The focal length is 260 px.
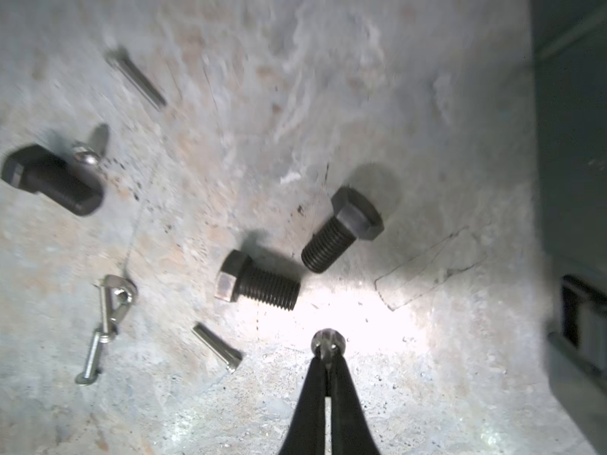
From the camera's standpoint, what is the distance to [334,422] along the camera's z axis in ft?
0.216

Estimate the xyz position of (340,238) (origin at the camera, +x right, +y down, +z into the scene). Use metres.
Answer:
(0.018, 0.005, 0.120)

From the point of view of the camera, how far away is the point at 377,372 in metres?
0.143

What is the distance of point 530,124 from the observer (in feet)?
0.346

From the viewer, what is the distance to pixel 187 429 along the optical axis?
180mm

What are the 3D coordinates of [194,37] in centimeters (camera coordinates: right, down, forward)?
(-5.5, -9.0, 13.3)

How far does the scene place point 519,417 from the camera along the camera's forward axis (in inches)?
5.13

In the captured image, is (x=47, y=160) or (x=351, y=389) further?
(x=47, y=160)

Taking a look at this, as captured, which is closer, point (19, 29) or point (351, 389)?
point (351, 389)

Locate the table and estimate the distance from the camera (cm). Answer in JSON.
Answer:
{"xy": [386, 118], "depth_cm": 12.0}

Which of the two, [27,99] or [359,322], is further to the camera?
[27,99]

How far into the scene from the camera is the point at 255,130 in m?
0.134

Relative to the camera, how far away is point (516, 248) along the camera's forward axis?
116mm

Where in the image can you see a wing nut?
(328, 339)

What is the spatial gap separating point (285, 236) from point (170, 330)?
9.7 cm

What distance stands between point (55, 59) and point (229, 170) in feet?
0.378

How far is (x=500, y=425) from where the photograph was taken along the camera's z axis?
0.133 metres

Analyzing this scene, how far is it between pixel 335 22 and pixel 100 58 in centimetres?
12.8

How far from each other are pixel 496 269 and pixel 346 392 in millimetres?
98
